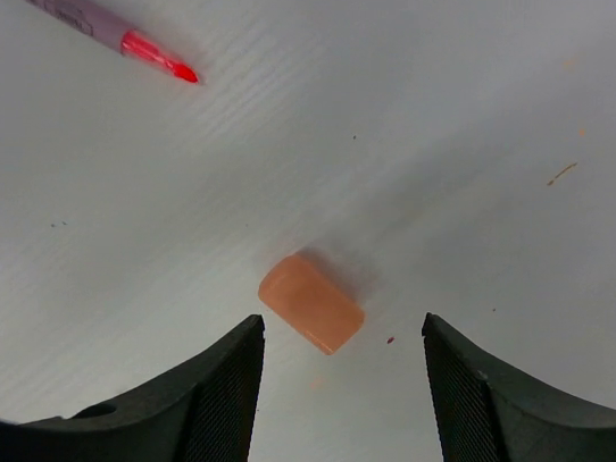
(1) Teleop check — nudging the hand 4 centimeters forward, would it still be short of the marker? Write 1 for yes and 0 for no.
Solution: 1
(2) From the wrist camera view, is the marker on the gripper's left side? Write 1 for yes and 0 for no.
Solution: 1
